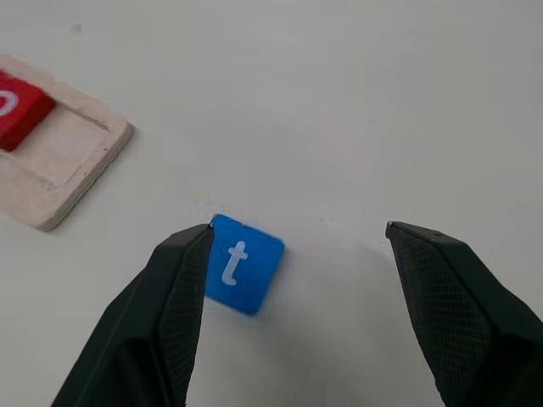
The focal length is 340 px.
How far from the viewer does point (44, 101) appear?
161 mm

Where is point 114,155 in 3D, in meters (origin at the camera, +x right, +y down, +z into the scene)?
(-0.074, -0.023, 0.161)

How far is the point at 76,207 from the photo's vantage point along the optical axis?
5.99 inches

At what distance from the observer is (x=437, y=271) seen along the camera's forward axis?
7.5cm

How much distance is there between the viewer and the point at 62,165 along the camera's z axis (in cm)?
15.6

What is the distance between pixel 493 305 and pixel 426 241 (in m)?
0.022

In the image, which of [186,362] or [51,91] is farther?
[51,91]

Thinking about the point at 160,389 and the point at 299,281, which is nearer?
the point at 160,389

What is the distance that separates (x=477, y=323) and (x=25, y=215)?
0.169 meters

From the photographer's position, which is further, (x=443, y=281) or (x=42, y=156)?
(x=42, y=156)

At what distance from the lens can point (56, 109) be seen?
0.166m

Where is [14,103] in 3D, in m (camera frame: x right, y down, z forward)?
(-0.118, -0.047, 0.155)

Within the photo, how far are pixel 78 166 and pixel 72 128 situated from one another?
0.022m

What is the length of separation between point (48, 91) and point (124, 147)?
0.161 feet

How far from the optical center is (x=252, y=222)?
152 millimetres

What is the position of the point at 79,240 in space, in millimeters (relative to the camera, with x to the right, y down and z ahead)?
(-83, 17, 147)

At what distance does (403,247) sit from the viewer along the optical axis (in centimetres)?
9.5

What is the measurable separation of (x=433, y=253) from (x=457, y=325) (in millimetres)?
17

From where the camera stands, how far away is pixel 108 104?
6.74 inches

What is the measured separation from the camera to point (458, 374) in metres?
0.066
